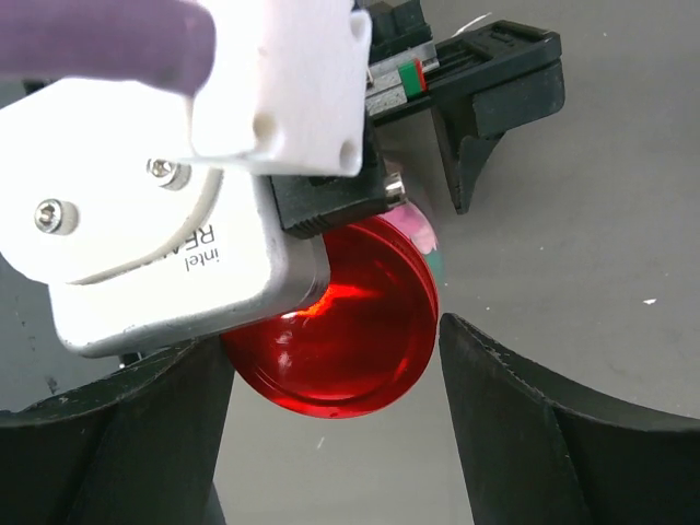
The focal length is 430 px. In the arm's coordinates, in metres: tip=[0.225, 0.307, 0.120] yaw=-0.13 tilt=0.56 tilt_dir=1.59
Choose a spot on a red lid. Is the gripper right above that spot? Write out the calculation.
Red lid: pixel (341, 358)
Spot straight below the gripper: (339, 324)
Offset right in the image ≈ 0.003 m
Offset up in the image ≈ -0.001 m
Image right, in the arm's axes = (cos(yaw), sin(yaw)) = (cos(-0.13), sin(-0.13)) = (0.992, -0.130)
Image up, in the arm's axes = (-sin(yaw), cos(yaw)) = (0.130, 0.992)
Move = offset right × image right + offset up × image up = 0.003 × (0.992, -0.130) + (-0.001) × (0.130, 0.992) = (0.003, -0.001) m
New position = tip + move = (0.225, 0.307) + (0.003, -0.001) = (0.228, 0.306) m
Length of the move = √(0.003² + (-0.001)²) = 0.003 m
Lined up (within 0.02 m)? 0.003 < 0.02, so yes
